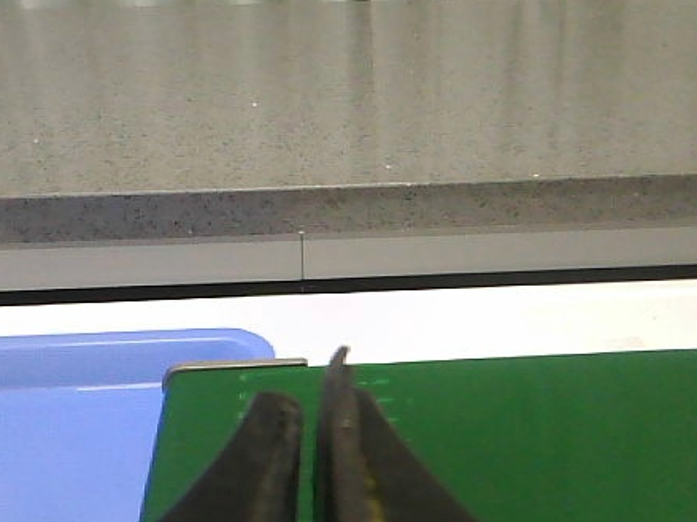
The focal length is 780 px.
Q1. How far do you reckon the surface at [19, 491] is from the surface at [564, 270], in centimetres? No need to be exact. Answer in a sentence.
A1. A straight line from the surface at [19, 491] to the surface at [564, 270] would be 43 centimetres long.

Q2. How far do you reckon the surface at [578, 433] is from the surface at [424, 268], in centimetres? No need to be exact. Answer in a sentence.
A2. A straight line from the surface at [578, 433] to the surface at [424, 268] would be 26 centimetres long.

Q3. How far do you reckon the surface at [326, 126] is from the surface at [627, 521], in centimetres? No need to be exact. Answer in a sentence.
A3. A straight line from the surface at [326, 126] to the surface at [627, 521] would be 45 centimetres long.

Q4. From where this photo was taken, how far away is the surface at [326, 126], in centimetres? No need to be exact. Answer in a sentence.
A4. The surface at [326, 126] appears at a camera distance of 70 centimetres.

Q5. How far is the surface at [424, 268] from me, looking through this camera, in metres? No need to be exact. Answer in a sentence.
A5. Seen from the camera, the surface at [424, 268] lies at a depth of 0.63 metres.

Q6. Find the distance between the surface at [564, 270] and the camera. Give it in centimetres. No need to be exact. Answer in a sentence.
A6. The camera is separated from the surface at [564, 270] by 64 centimetres.

